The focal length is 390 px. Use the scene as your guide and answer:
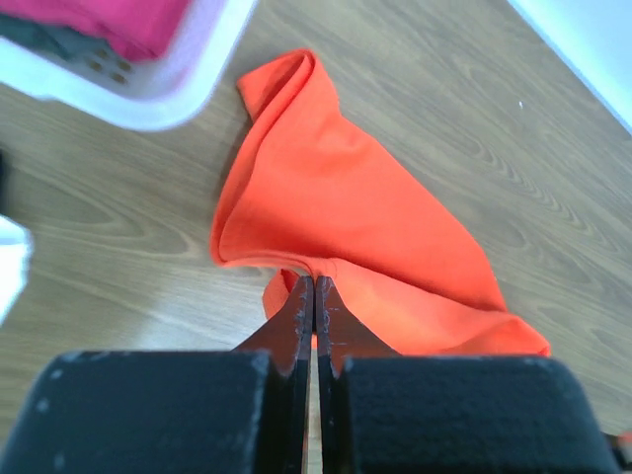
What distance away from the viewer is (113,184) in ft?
0.893

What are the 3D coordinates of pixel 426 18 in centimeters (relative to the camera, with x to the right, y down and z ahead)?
(11.2, -22.6, 39.5)

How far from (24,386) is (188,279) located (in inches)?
4.89

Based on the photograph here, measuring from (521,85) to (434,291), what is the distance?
27.9 cm

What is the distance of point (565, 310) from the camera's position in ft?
1.705

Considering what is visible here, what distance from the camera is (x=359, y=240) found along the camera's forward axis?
0.365 meters

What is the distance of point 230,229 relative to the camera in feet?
1.005

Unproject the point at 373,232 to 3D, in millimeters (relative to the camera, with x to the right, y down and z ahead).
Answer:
(54, -4, 372)

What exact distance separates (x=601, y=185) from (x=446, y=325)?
0.364 m

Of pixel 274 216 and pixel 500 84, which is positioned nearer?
pixel 274 216

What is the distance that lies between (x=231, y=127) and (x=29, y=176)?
0.466 ft

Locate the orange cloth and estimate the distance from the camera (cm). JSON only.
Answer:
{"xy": [336, 197], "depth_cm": 35.0}

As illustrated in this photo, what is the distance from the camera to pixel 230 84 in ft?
1.008

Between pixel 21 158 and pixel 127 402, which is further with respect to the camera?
pixel 21 158

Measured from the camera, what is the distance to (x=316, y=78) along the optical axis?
0.322 m

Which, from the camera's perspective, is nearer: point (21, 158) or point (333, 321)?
point (333, 321)

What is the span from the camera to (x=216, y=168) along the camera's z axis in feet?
1.001

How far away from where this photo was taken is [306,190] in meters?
0.335
